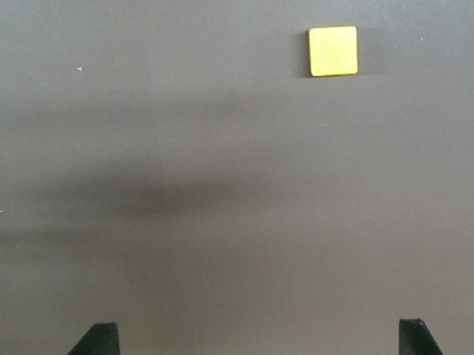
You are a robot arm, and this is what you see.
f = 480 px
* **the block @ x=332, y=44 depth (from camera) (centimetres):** 51.0
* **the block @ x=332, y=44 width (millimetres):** 50
